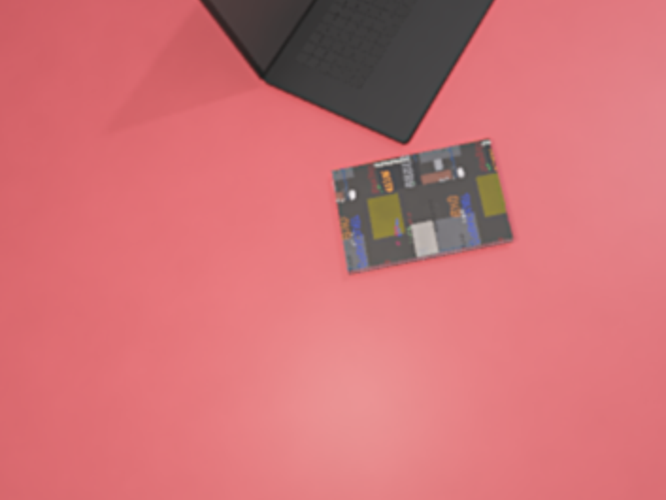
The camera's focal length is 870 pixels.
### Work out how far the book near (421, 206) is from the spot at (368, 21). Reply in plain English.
About 1.0 feet apart.

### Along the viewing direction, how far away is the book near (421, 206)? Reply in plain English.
Around 3.8 feet.

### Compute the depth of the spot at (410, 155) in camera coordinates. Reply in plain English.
Around 3.9 feet.

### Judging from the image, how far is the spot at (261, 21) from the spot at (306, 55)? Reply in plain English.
I'd say 0.3 feet.

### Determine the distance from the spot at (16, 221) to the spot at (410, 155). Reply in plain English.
Around 1.8 feet.

